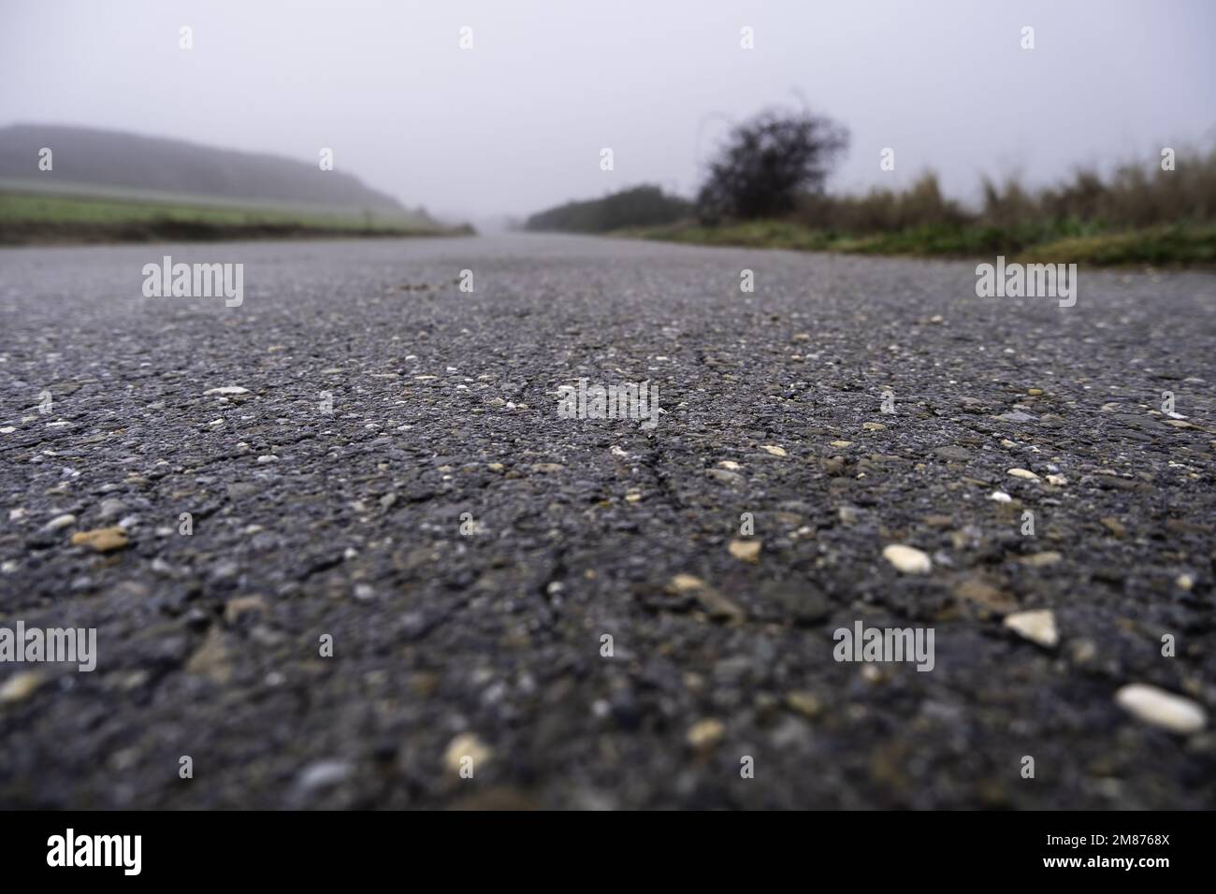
The estimate for the length of the white pebble at (1162,708) is 1.4 centimetres.
The distance between the lens and the white pebble at (1162,708) is 10.9 centimetres.
